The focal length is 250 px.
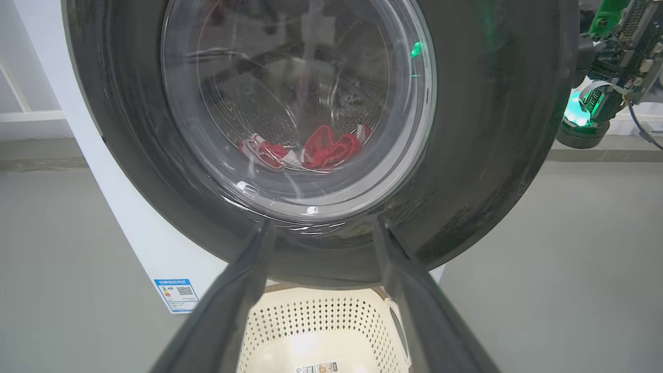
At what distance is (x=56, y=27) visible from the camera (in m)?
0.243

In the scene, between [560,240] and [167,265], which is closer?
[167,265]

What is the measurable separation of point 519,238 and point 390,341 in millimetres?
591

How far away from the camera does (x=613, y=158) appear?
1.180m

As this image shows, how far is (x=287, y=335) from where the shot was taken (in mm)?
496

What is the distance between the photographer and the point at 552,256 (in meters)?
0.683

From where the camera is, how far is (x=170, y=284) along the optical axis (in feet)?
1.511

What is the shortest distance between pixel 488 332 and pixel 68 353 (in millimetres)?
834

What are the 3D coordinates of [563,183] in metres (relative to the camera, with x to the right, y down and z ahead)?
(0.967, 0.001, 1.012)

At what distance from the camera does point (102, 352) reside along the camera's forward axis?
461 millimetres

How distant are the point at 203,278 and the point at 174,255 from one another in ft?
0.233

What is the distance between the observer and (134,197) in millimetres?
359

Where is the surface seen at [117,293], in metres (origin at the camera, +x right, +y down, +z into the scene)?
(-0.499, 0.259, 0.571)

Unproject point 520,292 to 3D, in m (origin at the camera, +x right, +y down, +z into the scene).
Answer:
(0.450, 0.261, 0.582)

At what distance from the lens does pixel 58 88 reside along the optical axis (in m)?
0.278

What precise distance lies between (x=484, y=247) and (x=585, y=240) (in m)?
0.339

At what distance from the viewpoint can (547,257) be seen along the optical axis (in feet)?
2.229

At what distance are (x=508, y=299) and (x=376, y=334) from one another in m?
0.345

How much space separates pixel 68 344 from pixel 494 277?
94.8cm

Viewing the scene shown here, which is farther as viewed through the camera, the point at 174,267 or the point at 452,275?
the point at 452,275
